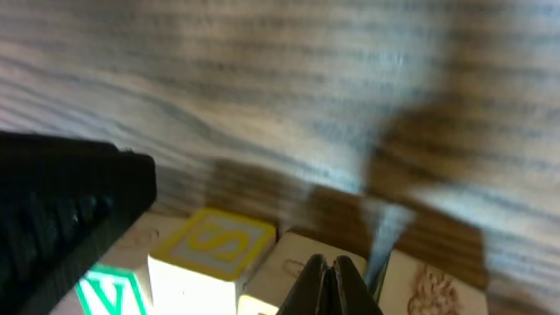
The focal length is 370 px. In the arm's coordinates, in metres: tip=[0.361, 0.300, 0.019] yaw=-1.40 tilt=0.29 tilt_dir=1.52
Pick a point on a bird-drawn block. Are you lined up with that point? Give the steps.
Bird-drawn block: pixel (203, 261)
Where the gripper would land: (348, 225)
Offset right in the picture ≈ -0.037 m
Offset up in the picture ≈ -0.004 m
Picture right, in the arm's axes = (cos(yaw), sin(yaw)) = (cos(-1.40), sin(-1.40)) = (0.170, -0.985)
Picture up, in the arm's axes = (-sin(yaw), cos(yaw)) = (0.985, 0.170)
Move = offset right * picture right + offset up * picture up = -0.037 * (0.170, -0.985) + (-0.004) * (0.985, 0.170) = (-0.010, 0.036) m
New position = tip + move = (0.361, 0.300) + (-0.010, 0.036) = (0.351, 0.336) m
Length of the move = sqrt((-0.010)^2 + 0.036^2) = 0.037 m
Lined up (within 0.02 m)? 0.037 >= 0.02, so no
